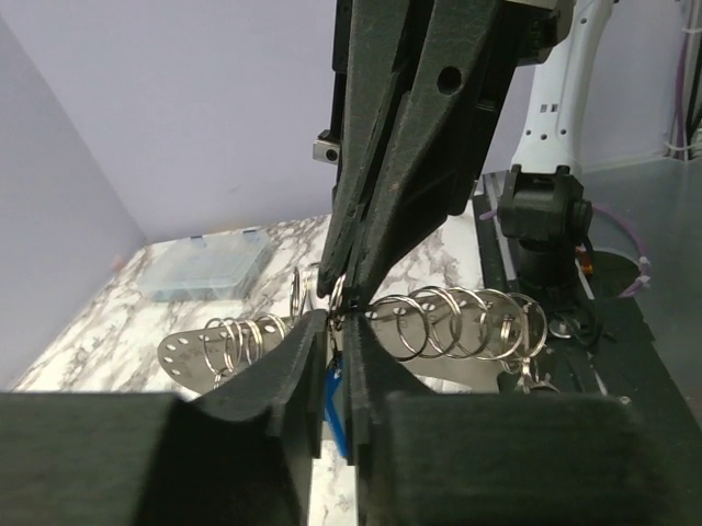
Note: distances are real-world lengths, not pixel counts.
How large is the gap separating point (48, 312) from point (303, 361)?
82.5 centimetres

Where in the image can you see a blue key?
[331,381]

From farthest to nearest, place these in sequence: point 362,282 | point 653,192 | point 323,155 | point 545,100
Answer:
point 653,192, point 545,100, point 323,155, point 362,282

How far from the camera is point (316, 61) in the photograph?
0.69 metres

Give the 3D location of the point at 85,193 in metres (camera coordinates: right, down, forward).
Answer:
(-0.527, -0.146, 0.831)

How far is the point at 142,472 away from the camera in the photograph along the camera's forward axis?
0.03 m

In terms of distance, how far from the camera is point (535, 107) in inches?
17.22

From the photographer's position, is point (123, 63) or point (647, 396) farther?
point (123, 63)

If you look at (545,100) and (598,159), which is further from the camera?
(598,159)

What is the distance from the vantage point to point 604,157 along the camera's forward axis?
710mm

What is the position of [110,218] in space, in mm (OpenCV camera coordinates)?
(-507, -103, 885)

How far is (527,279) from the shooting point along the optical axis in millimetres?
513

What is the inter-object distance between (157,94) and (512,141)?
2.084ft

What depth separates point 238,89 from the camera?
2.425ft

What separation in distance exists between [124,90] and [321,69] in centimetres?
36.9

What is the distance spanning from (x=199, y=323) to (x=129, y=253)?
0.39m

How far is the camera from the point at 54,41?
28.80 inches

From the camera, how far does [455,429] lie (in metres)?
0.03
